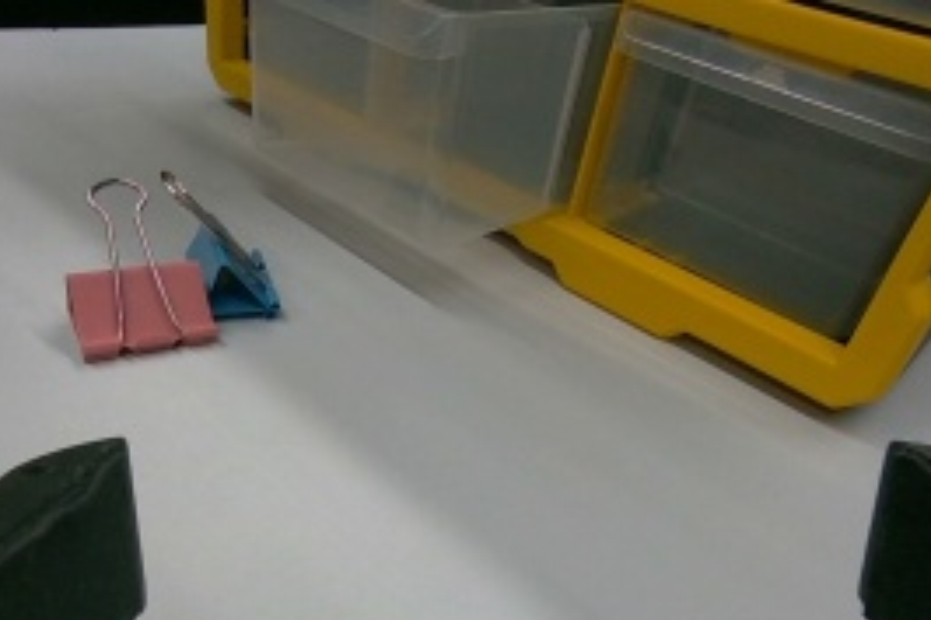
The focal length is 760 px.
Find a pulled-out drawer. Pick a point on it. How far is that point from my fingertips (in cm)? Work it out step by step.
Where the fingertips would meet: pixel (496, 463), depth ≈ 11.2 cm
Pulled-out drawer: pixel (432, 106), depth ≈ 24.7 cm
Ahead = object depth - fingertip depth = 24.7 - 11.2 = 13.5 cm
Right of the fingertips ≈ -1.0 cm
Down from the fingertips ≈ -10.8 cm
Total distance = sqrt(ahead^2 + right^2 + down^2) = sqrt(13.5^2 + (-1.0)^2 + (-10.8)^2) = 17.3 cm
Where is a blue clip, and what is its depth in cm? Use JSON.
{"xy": [239, 285], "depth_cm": 26.9}
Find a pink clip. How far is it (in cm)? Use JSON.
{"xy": [138, 313], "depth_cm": 24.0}
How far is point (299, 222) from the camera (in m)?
0.334
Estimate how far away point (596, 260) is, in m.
0.303
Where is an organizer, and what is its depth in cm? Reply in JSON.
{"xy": [820, 334], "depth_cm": 26.8}
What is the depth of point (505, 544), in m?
0.200
